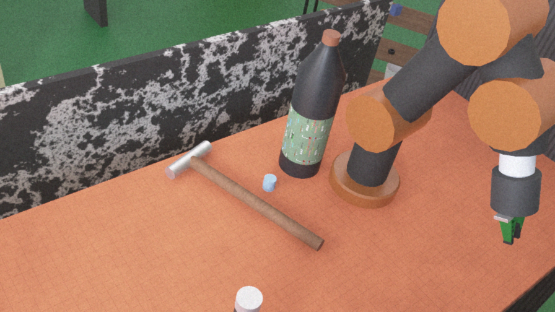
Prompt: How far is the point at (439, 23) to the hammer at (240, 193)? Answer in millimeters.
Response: 463

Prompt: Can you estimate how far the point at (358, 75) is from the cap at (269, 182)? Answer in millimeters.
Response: 732

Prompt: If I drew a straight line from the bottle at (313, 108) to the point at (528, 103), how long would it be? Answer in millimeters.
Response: 365

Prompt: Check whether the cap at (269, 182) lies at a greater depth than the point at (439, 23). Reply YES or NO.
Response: YES

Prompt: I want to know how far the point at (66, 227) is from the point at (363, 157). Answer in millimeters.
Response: 546

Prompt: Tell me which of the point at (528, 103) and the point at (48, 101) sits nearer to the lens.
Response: point at (528, 103)

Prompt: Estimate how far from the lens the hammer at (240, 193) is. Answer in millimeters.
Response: 1002

